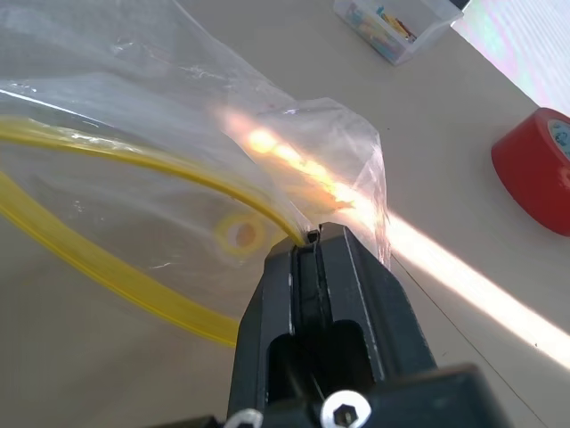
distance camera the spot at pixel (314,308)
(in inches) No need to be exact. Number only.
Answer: 3
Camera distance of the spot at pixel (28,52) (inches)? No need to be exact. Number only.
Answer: 6
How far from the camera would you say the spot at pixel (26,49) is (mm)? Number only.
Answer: 156
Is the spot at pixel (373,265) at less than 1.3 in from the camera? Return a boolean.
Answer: false
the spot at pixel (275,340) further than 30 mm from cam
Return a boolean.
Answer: true
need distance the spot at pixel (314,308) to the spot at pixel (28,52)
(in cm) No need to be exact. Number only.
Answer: 17
